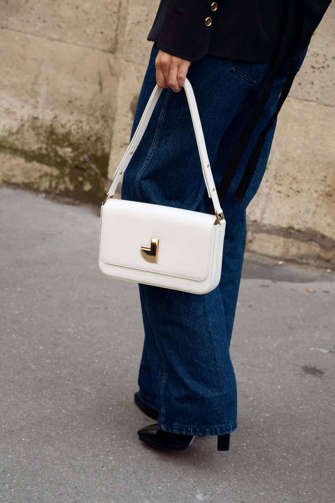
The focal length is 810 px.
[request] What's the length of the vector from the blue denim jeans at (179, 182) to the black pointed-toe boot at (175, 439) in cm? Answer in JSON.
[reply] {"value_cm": 64}
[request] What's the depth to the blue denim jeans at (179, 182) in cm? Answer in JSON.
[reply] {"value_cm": 185}
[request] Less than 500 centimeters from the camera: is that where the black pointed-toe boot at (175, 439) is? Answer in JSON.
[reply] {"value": true}
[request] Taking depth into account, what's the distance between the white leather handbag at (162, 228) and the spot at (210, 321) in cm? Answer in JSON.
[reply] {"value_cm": 26}
